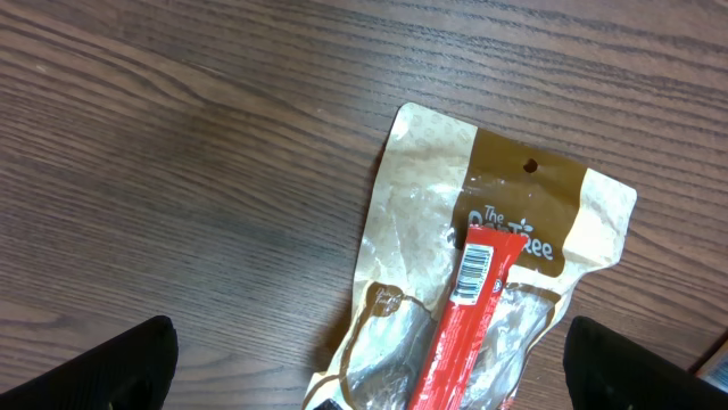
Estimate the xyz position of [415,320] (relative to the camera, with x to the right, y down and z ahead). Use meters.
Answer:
(0.030, 0.068, 0.220)

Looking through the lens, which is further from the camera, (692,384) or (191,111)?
(191,111)

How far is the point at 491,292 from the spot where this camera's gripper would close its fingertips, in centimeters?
12.2

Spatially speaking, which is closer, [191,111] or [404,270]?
[191,111]

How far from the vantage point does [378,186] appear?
20.3 centimetres

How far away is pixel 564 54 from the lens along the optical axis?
0.192 m

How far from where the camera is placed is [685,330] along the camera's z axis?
0.848 ft

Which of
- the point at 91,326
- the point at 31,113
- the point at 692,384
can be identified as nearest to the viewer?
the point at 692,384

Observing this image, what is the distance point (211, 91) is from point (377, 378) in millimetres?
189

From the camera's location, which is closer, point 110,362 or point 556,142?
point 110,362

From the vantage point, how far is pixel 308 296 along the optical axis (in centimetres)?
22.7

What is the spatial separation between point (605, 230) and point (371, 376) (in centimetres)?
16.4

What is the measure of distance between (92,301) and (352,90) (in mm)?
197

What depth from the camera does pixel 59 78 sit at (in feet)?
0.585

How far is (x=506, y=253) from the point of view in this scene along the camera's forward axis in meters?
0.192

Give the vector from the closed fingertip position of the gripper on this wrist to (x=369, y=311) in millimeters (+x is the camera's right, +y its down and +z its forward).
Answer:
(3, 28, 123)

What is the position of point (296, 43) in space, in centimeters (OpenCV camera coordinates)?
(-3.4, -8.0, 18.1)

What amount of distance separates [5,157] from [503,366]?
0.995ft

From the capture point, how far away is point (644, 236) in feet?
0.757

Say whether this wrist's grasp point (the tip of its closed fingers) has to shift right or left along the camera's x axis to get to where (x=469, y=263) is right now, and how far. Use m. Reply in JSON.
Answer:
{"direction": "right", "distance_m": 0.054}

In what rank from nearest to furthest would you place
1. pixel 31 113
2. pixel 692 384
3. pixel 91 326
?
pixel 692 384
pixel 31 113
pixel 91 326

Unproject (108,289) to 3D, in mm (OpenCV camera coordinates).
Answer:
(-152, 49, 216)

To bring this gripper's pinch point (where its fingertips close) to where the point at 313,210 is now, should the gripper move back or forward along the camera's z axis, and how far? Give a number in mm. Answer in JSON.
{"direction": "forward", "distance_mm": 114}

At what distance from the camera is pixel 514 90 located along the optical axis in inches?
7.72

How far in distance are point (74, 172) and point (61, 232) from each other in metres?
0.037

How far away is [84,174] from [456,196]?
0.198 meters

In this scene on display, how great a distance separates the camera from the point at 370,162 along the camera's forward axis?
20.3 centimetres
